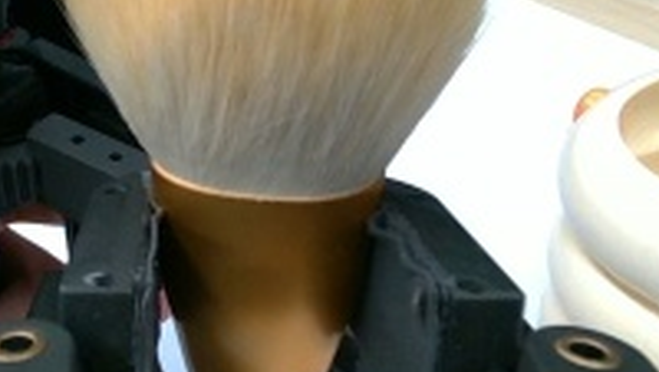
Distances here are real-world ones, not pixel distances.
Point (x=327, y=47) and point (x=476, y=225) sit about 28 centimeters from each other.
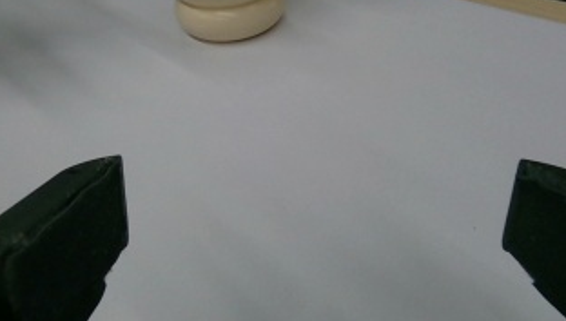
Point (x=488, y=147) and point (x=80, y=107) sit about 29 centimeters from each other.
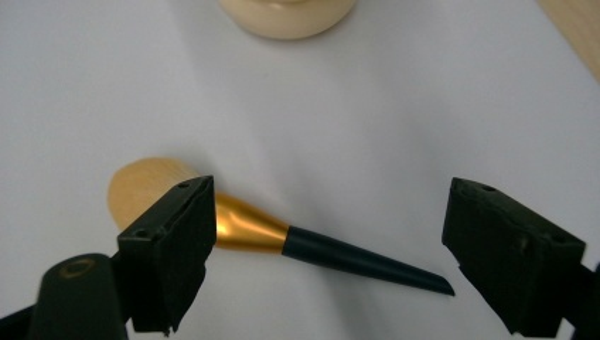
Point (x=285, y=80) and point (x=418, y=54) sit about 9 centimeters from each other.
